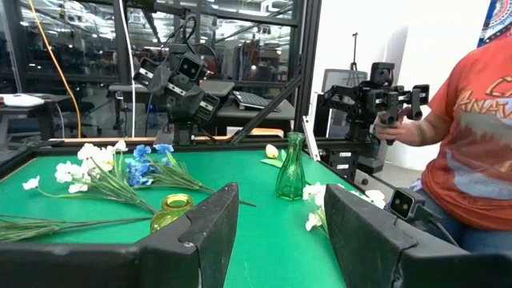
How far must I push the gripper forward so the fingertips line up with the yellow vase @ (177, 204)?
~0.137 m

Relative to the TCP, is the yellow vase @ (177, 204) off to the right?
no

